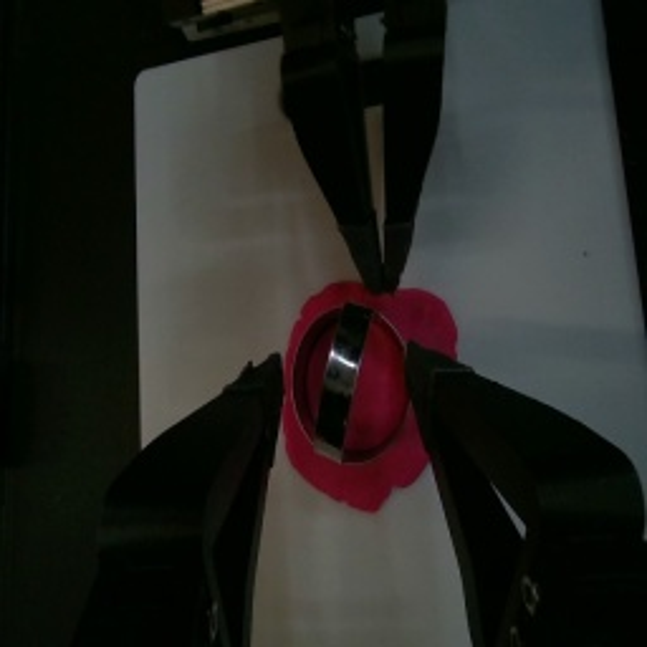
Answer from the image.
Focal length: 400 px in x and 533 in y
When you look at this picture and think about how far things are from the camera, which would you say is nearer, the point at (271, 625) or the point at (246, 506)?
The point at (246, 506).

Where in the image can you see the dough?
(382, 468)

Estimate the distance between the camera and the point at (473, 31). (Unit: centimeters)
Approximately 22.7 cm.

